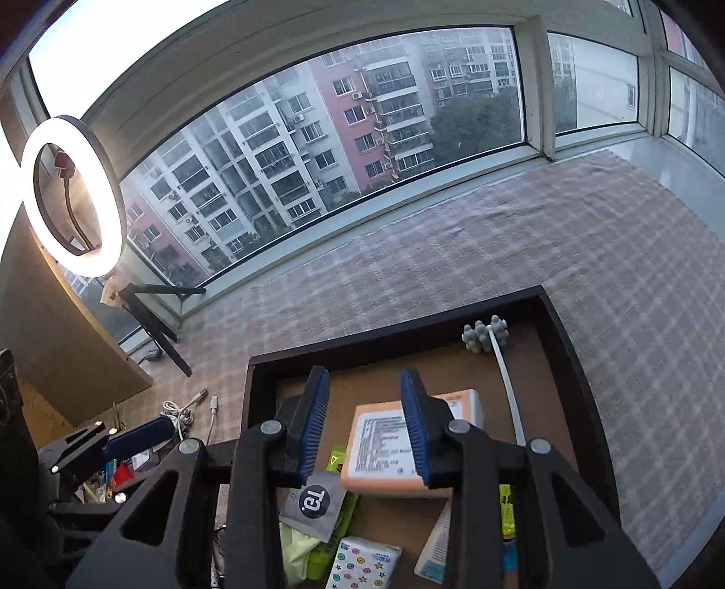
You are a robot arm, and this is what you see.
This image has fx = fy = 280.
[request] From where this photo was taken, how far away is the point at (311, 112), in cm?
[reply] about 36.0 centimetres
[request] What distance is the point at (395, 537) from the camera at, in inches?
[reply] about 7.6 inches
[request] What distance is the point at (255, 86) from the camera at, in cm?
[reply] about 29.9 centimetres
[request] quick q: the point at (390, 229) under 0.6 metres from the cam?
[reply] yes
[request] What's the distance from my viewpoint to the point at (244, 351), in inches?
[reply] about 15.7 inches
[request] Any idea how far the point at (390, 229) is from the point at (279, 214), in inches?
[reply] about 8.0 inches
